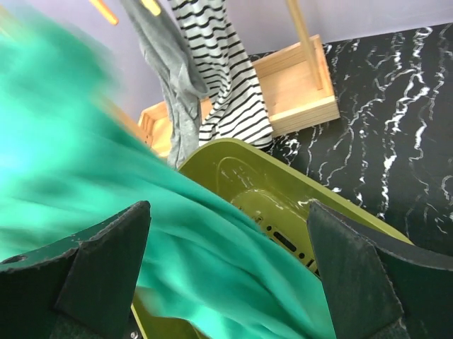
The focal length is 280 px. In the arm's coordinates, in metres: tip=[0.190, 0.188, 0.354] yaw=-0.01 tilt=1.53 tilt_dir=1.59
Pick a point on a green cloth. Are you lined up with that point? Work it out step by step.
Green cloth: pixel (73, 169)
Spot straight below the gripper: (351, 314)
Gap right in the image ~ -0.074 m
Gap up in the image ~ 0.023 m
Image right, in the arm's axes = (cos(yaw), sin(yaw)) = (cos(-0.01), sin(-0.01)) = (1.000, -0.010)
Image up, in the arm's axes = (-sin(yaw), cos(yaw)) = (0.010, 1.000)
Move = gap right * image right + gap up * image up = -0.074 * (1.000, -0.010) + 0.023 * (0.010, 1.000) = (-0.074, 0.024) m
Target = tip + move = (0.190, 0.188) + (-0.074, 0.024) = (0.116, 0.212) m
Distance to move = sqrt((-0.074)**2 + 0.024**2) = 0.078 m
Lined up (within 0.02 m)? 0.078 >= 0.02, so no
